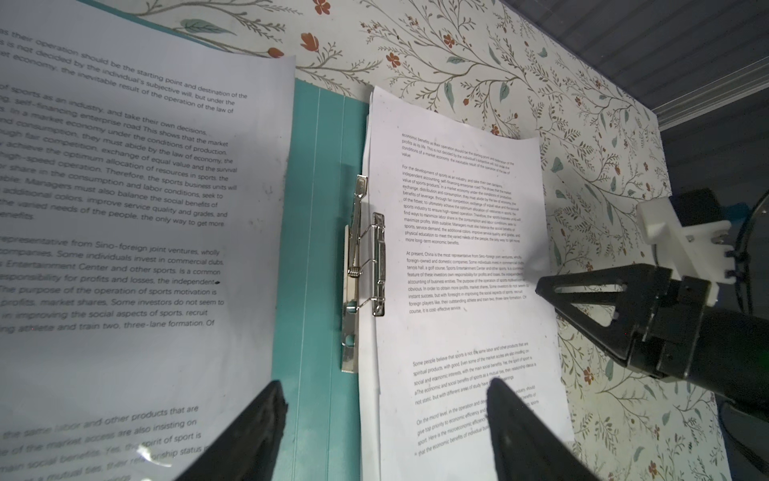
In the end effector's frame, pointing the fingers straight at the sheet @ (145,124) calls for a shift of 5.6 inches to the left and 2.9 inches up.
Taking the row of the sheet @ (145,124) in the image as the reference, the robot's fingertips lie below it.
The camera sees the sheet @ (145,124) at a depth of 6.4 inches.
